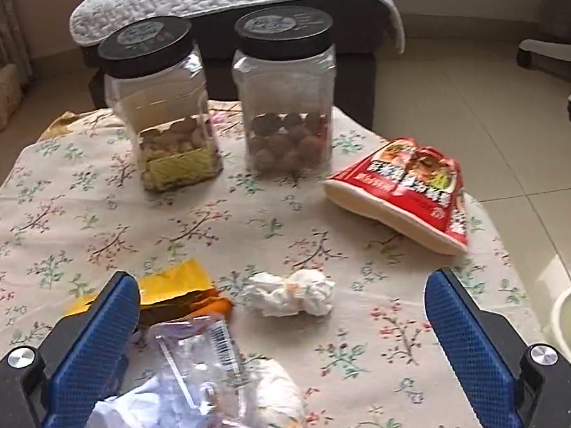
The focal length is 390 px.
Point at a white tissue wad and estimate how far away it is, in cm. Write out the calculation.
Position in the image: (290, 291)
Edges: (240, 292), (333, 292)
Size in the image = 333 − 240 = 93 px
Real size ≈ 7.2 cm
Distance from the camera = focal length × real size / size in the image = 390 × 7.2 / 93 = 30.2 cm
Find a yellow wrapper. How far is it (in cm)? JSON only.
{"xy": [177, 291], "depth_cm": 29.1}
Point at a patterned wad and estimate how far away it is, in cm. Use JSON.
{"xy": [283, 405], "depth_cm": 22.6}
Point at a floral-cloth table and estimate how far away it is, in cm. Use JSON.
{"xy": [177, 233], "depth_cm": 36.8}
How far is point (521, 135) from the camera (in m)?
0.85
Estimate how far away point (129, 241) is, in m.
0.36
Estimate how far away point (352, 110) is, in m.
0.73
